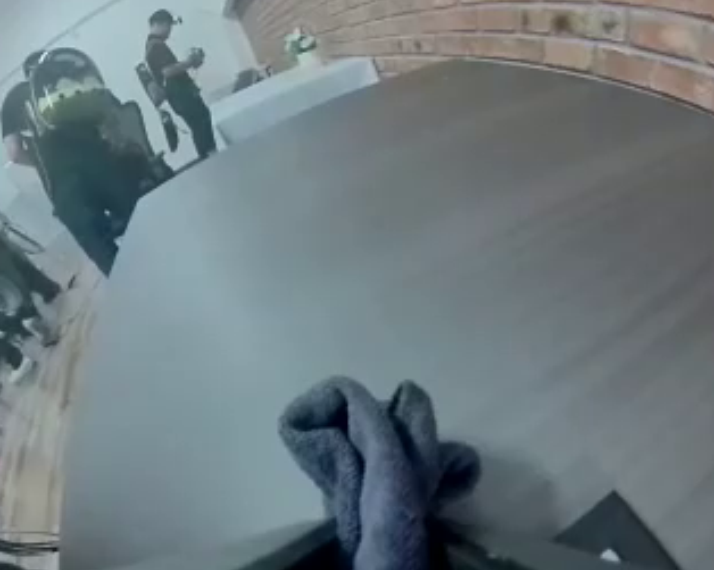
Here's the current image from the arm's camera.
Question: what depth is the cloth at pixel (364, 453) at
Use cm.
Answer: Close to 9.0 centimeters.

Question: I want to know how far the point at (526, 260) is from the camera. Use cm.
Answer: Approximately 21.3 centimeters.

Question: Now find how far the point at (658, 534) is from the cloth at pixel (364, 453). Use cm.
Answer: Somewhere around 12.4 centimeters.

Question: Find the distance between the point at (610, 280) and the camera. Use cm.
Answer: About 17.9 centimeters.

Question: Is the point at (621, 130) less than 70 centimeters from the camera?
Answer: Yep

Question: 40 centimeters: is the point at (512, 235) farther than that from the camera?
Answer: Nope

